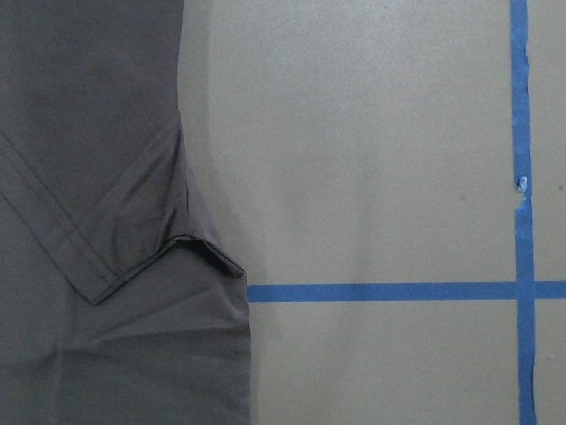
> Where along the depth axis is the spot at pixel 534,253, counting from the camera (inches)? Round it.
The camera is 11 in from the spot at pixel 534,253.
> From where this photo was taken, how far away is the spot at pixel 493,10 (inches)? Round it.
It's 12 in away.
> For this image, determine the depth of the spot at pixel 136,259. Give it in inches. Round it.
Roughly 11 in from the viewpoint.
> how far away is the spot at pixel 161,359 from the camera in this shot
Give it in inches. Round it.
Estimated at 11 in.
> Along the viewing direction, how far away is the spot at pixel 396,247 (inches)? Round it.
Depth: 11 in.
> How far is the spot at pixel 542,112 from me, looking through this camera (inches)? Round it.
12 in from the camera.
